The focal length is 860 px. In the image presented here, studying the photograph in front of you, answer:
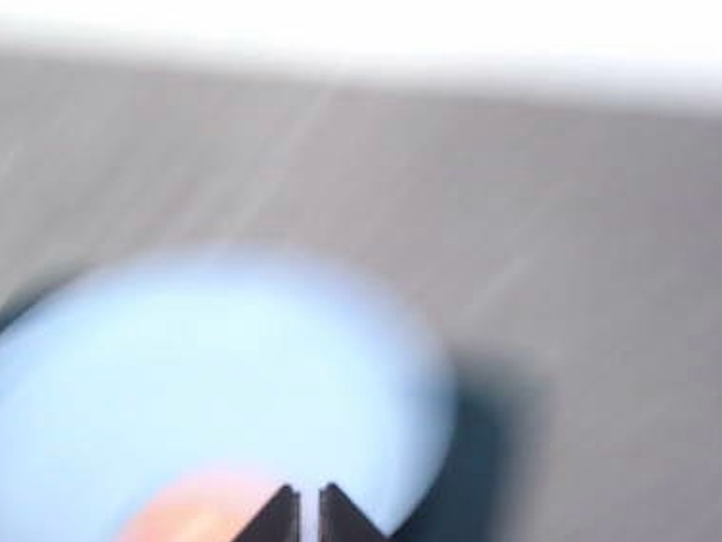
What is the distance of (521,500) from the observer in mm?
353

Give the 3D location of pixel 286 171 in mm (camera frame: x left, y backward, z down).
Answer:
(49, -567, -65)

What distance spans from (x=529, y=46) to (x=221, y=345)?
394 mm

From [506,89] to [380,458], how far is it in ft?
1.289

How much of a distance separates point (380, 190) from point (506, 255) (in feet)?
0.327

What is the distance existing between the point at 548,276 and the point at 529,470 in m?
0.141

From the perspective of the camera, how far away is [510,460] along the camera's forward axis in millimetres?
362

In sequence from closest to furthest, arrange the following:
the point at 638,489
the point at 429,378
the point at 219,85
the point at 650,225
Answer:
the point at 638,489 → the point at 429,378 → the point at 650,225 → the point at 219,85

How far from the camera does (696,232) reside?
51.6cm

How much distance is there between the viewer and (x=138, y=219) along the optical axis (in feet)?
1.706

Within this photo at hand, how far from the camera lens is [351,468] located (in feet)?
1.149

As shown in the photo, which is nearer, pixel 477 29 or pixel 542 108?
pixel 542 108

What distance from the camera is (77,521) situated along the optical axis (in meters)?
0.328

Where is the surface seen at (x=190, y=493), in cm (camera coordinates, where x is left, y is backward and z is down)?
(5.9, -29.4, 7.7)

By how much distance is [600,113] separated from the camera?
0.631 meters

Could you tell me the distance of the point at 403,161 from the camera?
0.578m

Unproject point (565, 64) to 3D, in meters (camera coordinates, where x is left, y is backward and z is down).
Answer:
(-0.156, -0.682, -0.158)

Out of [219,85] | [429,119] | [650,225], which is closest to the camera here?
[650,225]

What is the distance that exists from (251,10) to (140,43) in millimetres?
100

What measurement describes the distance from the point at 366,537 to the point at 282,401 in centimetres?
28.3

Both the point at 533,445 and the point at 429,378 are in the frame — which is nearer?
the point at 533,445

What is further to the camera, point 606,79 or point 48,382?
point 606,79

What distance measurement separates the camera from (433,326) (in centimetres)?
44.3
